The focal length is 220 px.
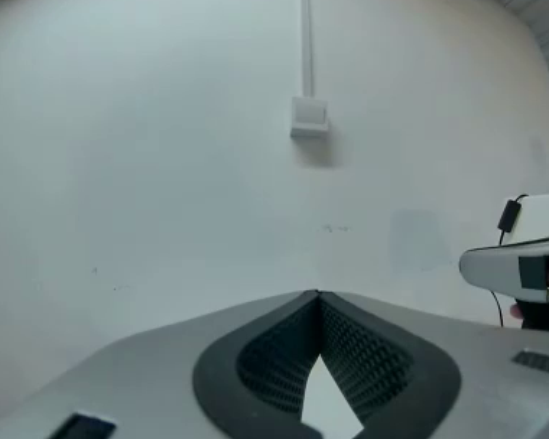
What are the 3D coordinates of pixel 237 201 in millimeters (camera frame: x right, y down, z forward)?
(-80, -38, 477)

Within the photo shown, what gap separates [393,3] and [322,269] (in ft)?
3.075

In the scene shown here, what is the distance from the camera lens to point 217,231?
0.478 meters

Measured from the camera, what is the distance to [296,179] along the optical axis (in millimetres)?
481

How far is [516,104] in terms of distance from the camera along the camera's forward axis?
51.2 centimetres

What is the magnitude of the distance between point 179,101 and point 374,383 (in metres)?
0.579

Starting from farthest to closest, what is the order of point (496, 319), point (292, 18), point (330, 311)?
point (496, 319), point (292, 18), point (330, 311)

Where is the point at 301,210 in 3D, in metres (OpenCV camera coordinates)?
(0.059, -0.020, 0.484)

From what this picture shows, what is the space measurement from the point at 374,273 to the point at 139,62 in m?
0.804

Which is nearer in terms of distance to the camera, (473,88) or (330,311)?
(330,311)

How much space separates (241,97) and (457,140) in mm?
649

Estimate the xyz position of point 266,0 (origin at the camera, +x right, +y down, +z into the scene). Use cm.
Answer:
(-5.8, -63.0, 45.8)

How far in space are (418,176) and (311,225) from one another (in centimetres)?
32.4

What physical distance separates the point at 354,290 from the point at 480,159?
60.5 cm

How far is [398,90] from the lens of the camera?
483 millimetres

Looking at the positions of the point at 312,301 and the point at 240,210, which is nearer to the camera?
the point at 312,301

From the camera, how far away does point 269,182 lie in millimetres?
479

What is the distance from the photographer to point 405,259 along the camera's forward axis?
1.627ft

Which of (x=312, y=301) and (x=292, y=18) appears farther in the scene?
(x=292, y=18)

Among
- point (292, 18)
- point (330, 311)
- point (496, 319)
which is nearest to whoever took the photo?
point (330, 311)

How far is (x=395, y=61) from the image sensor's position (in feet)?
1.577

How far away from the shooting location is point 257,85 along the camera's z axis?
468mm

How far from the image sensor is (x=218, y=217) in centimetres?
47.7
